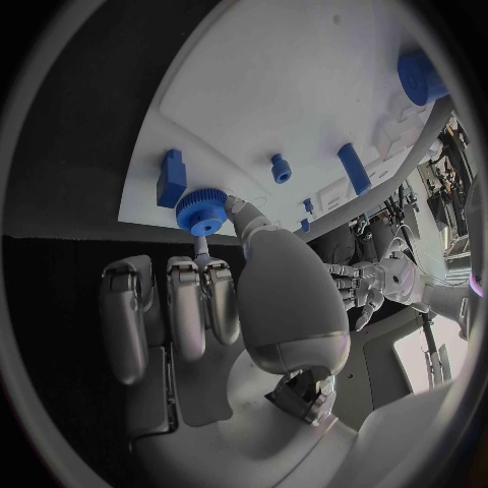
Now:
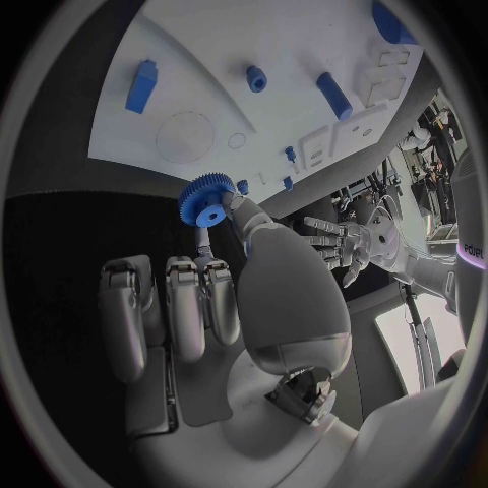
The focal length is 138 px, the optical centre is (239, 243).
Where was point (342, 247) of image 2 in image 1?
[357, 288]
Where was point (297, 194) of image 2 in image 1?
[314, 229]
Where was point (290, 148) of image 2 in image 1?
[308, 200]
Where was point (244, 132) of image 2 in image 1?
[265, 195]
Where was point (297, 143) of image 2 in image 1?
[315, 195]
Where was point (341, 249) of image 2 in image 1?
[356, 290]
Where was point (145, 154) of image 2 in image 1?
[172, 217]
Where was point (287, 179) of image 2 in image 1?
[304, 221]
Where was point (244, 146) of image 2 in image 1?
[265, 205]
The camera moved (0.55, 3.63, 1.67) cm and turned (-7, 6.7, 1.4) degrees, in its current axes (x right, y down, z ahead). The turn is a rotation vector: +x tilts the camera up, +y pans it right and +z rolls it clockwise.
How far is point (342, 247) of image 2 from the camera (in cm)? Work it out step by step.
Same point in image 1: (357, 288)
Lens distortion: too large to triangulate
Depth: about 28.5 cm
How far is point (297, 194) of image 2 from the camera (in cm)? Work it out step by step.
Same point in image 1: (314, 229)
Lens distortion: too large to triangulate
Depth: about 45.1 cm
